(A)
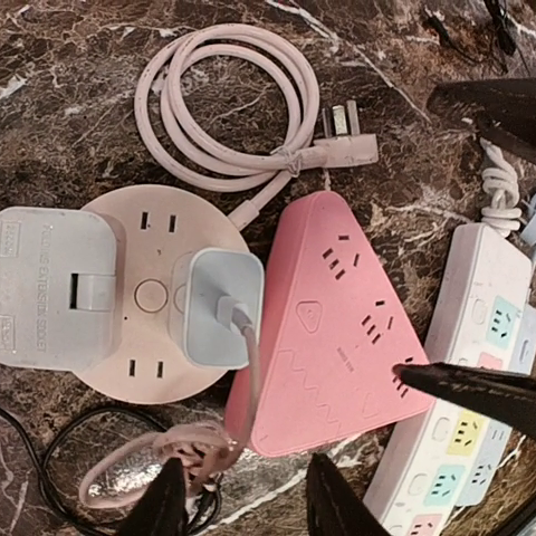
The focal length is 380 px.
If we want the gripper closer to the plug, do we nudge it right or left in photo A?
right
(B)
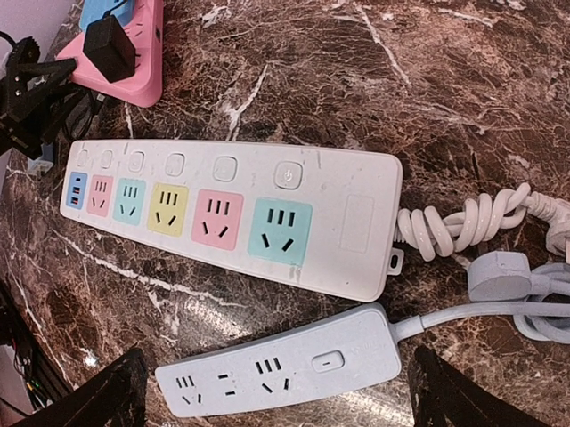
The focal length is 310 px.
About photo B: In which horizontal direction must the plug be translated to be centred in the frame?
right
